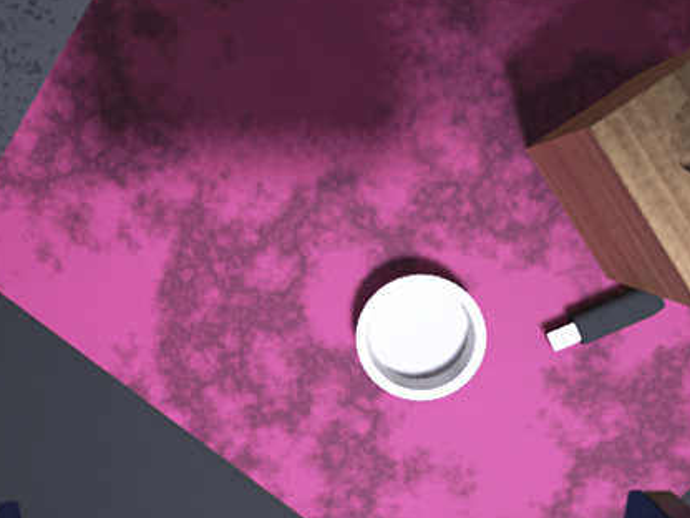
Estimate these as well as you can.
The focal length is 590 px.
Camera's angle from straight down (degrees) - 6°
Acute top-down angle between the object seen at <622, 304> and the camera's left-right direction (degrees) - 26°
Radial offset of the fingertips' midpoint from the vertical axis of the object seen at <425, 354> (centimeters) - 2.7 cm
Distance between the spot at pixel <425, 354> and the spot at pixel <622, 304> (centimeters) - 8.6 cm
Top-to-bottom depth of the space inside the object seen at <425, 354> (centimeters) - 1.4 cm
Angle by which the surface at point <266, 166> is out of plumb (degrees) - 90°
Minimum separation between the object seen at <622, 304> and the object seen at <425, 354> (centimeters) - 2.8 cm
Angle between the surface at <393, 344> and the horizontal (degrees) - 0°
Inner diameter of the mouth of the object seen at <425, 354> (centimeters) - 4.7 cm
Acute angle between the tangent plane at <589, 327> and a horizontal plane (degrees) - 1°
